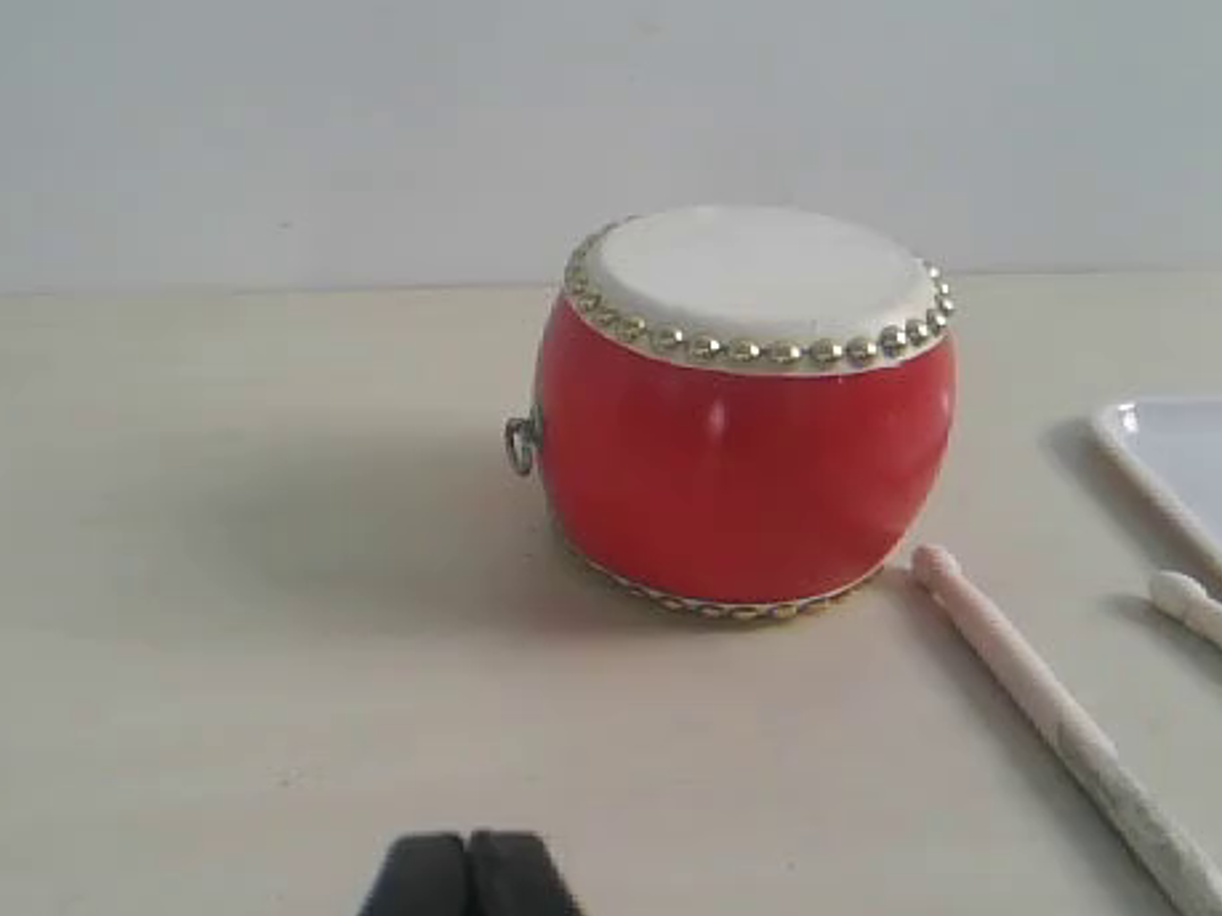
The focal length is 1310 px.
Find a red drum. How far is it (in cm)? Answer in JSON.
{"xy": [733, 432], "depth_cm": 38.6}
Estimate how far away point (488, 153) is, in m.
0.634
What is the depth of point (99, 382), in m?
0.577
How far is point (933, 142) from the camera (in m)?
0.649
